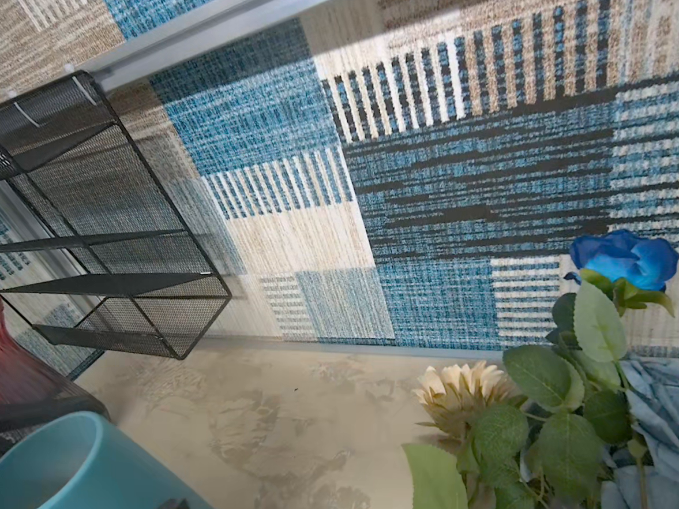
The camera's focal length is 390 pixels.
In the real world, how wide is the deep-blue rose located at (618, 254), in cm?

3.8 cm

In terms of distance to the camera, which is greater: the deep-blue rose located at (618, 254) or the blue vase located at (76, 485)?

The deep-blue rose

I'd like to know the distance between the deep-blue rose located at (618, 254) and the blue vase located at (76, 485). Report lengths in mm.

374 mm

